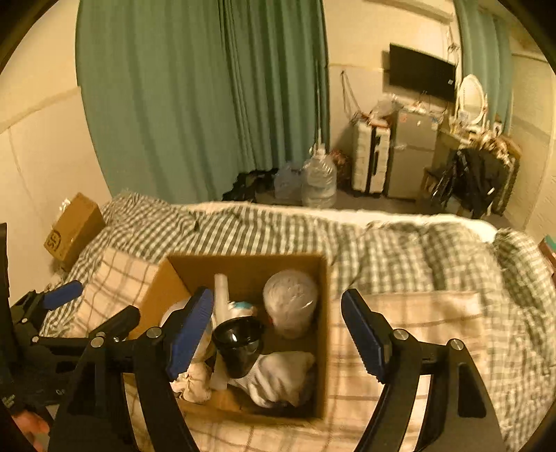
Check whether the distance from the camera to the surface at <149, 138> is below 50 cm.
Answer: No
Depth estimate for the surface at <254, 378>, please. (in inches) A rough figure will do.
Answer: Approx. 8 in
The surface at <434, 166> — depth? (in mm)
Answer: Approx. 1464 mm
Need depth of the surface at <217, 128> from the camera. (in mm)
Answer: Approx. 1657 mm
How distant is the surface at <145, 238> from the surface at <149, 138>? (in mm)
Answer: Approx. 881 mm
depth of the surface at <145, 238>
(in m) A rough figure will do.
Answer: Approx. 0.42 m
